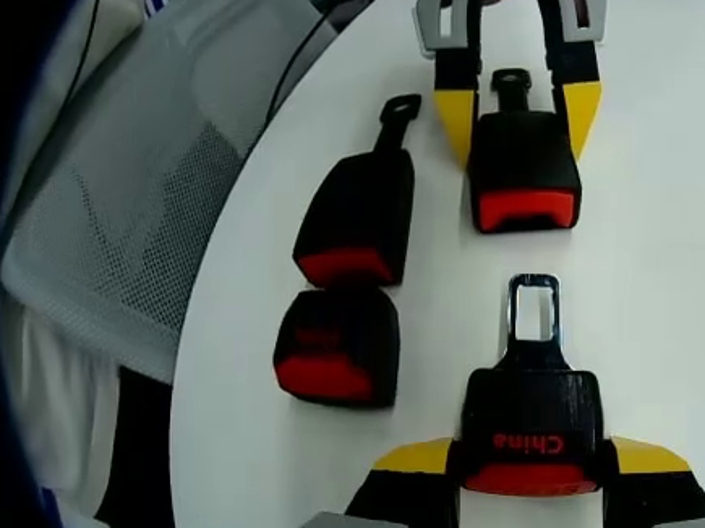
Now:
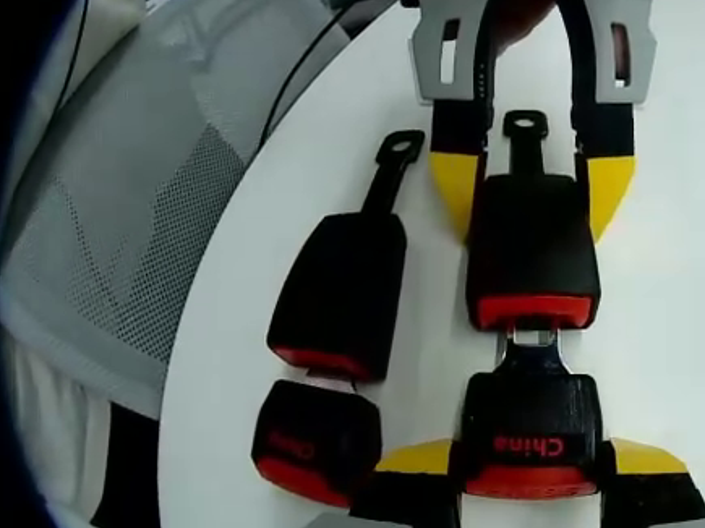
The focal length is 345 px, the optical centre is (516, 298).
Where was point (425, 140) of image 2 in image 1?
[423, 95]
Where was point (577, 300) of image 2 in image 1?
[563, 196]
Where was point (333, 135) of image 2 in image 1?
[335, 107]
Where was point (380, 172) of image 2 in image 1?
[384, 129]
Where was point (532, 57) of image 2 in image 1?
[511, 28]
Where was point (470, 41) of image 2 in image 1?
[462, 4]
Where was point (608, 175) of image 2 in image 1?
[580, 98]
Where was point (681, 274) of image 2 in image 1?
[659, 188]
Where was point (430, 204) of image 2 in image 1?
[433, 142]
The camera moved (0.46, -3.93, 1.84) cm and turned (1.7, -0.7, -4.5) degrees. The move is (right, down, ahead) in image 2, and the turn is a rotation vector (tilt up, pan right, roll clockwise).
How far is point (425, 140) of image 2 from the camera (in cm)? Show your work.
In image 1: (423, 95)
Lens distortion: too large to triangulate
Depth ≈ 20.4 cm
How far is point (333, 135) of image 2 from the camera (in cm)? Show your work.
In image 1: (335, 107)
Lens distortion: too large to triangulate
Depth ≈ 21.5 cm
